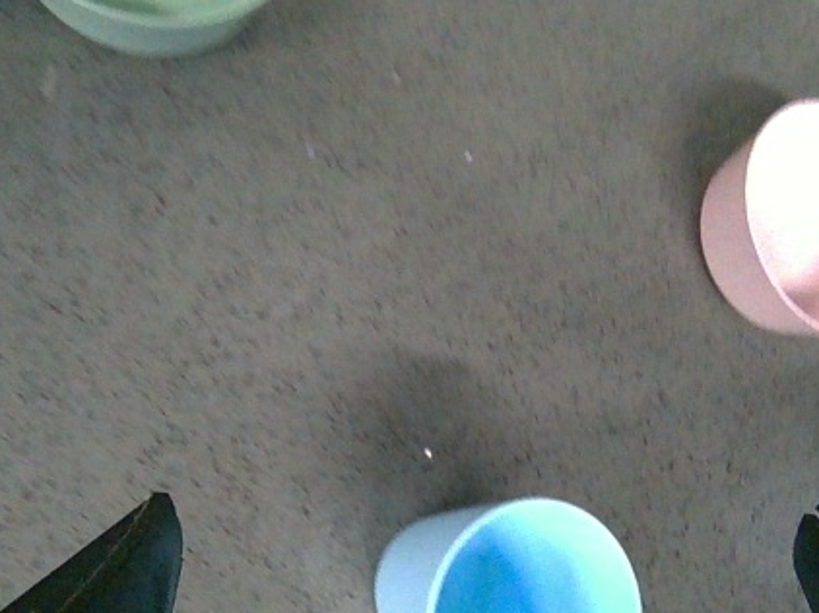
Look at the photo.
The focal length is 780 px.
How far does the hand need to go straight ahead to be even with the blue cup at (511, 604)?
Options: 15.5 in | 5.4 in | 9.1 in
5.4 in
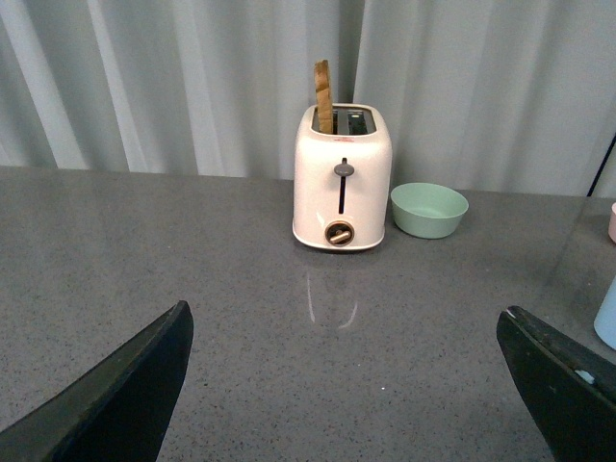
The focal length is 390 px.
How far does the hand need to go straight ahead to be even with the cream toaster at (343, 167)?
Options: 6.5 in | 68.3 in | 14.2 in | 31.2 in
14.2 in
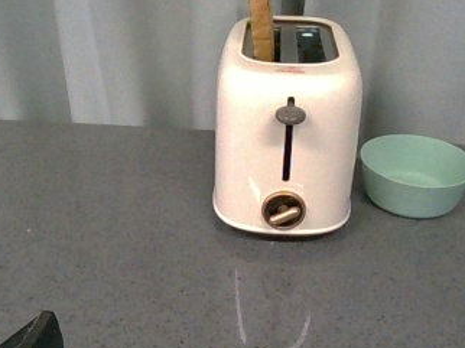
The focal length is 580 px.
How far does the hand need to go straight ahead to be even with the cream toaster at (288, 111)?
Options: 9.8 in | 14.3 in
14.3 in
